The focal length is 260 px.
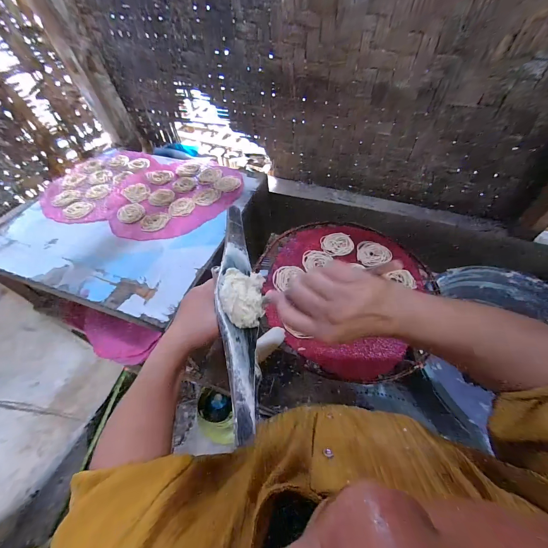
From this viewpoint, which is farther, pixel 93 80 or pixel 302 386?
pixel 93 80

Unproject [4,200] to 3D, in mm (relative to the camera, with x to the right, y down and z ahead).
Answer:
(-915, -248, 870)

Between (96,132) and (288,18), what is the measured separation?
0.875m

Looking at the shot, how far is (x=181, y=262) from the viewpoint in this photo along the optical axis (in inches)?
22.28

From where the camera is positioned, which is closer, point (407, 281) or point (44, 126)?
point (407, 281)

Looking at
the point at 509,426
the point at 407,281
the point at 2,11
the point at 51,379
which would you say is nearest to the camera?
the point at 509,426

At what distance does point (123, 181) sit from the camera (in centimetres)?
76.1

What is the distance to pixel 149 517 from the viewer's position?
21.1 cm

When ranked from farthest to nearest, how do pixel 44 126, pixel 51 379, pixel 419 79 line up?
pixel 51 379, pixel 44 126, pixel 419 79

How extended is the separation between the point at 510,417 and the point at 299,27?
2.759ft

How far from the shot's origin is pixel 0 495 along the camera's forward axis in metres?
0.963

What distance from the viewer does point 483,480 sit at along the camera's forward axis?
212 millimetres

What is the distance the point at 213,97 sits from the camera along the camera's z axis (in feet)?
2.855

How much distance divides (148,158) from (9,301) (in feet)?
2.119

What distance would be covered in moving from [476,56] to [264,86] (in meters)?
0.524

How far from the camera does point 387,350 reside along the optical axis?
0.453 meters

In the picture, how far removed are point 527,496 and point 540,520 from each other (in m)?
0.023

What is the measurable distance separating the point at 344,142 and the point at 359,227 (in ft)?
1.069

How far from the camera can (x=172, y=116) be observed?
3.324 ft

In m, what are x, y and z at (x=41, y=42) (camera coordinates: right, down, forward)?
(-0.749, -0.746, 0.826)

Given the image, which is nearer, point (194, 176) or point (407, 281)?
point (407, 281)

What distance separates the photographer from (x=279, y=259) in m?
0.600

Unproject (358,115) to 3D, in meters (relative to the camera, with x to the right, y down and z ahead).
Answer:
(0.238, -0.445, 0.721)
